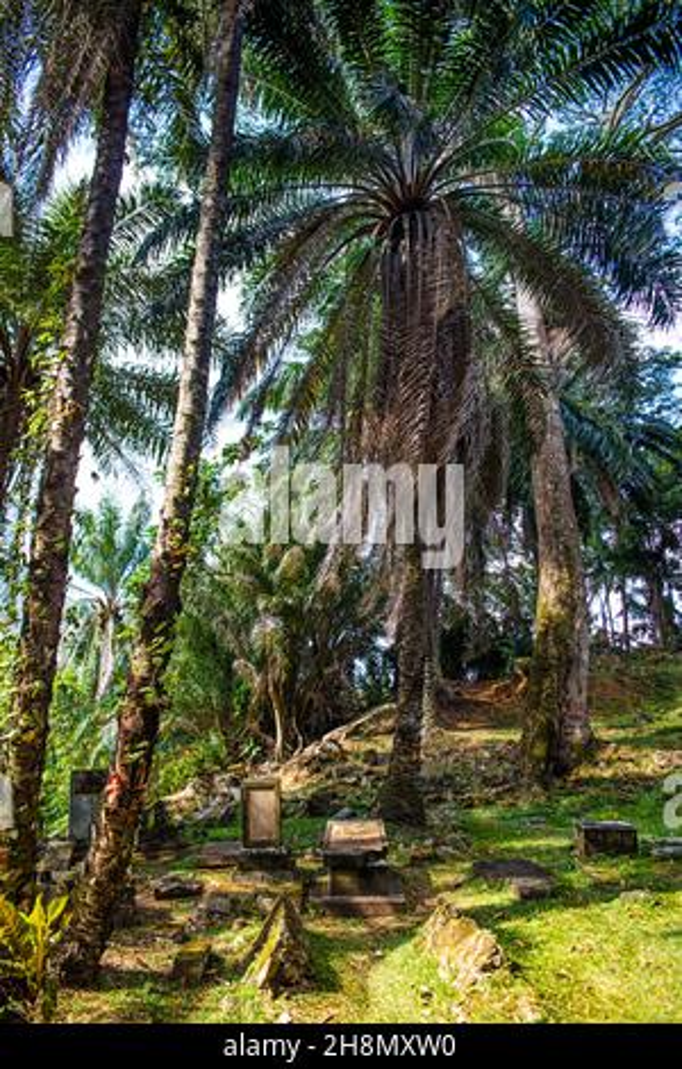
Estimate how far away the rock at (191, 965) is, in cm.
468.8
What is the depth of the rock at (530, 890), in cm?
605.9
